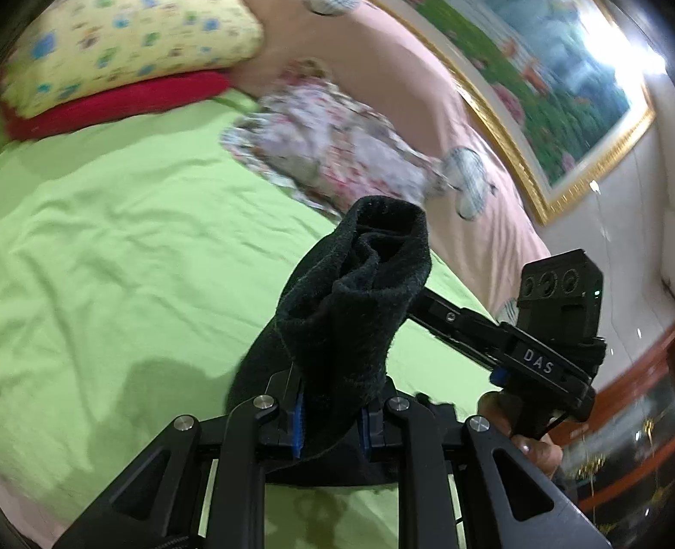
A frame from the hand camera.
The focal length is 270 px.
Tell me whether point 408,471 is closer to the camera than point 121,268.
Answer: yes
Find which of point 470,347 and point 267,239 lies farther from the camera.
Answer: point 267,239
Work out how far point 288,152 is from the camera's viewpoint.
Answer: approximately 17.9 inches
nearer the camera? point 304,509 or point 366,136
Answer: point 304,509
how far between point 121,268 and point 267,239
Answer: approximately 8.2 inches
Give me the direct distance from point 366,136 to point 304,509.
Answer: approximately 23.4 inches
